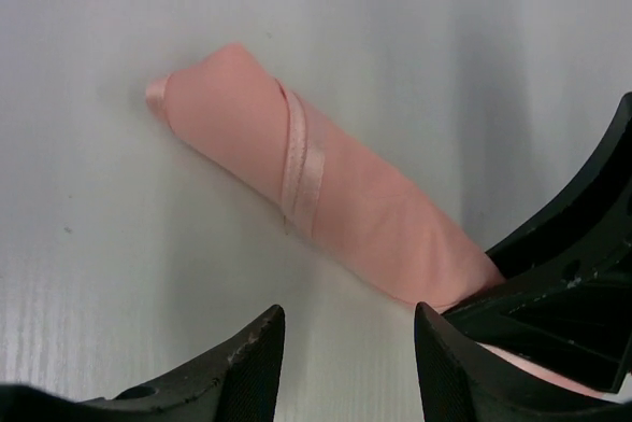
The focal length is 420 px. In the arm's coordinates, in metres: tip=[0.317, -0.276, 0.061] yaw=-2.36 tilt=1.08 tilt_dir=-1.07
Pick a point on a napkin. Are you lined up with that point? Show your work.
Napkin: at (321, 206)
Going straight down, the gripper lands at: (295, 314)
Gap right in the picture ≈ 0.002 m
Gap up in the picture ≈ 0.045 m
Picture right, in the arm's axes = (cos(yaw), sin(yaw)) = (cos(-2.36), sin(-2.36)) = (-0.710, -0.704)
Picture up, in the arm's axes = (-sin(yaw), cos(yaw)) = (0.704, -0.710)
Move = gap right × picture right + gap up × picture up = 0.002 × (-0.710, -0.704) + 0.045 × (0.704, -0.710) = (0.030, -0.033) m
New position = tip + move = (0.317, -0.276) + (0.030, -0.033) = (0.347, -0.309) m
Length of the move = √(0.030² + (-0.033)²) = 0.045 m
Lined up (within 0.02 m)? 0.045 ≥ 0.02, so no
